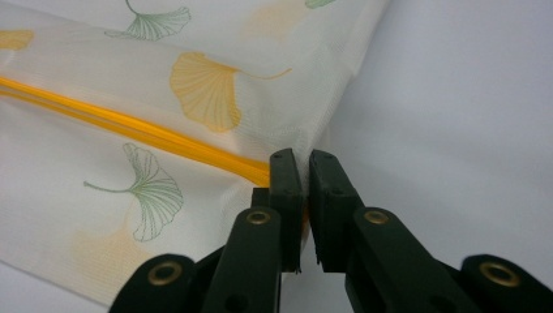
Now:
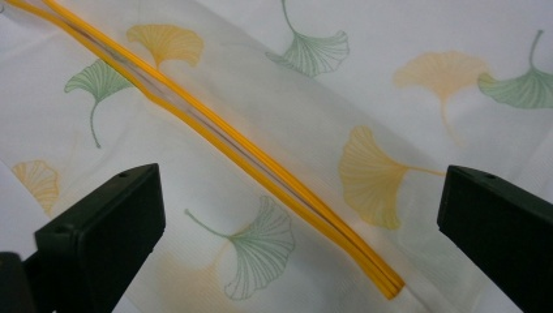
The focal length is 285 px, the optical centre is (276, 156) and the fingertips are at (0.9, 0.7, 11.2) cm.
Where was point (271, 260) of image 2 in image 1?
[170, 195]
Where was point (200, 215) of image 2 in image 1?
[97, 182]
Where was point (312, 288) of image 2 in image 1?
[208, 209]
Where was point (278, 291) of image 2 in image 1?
[182, 218]
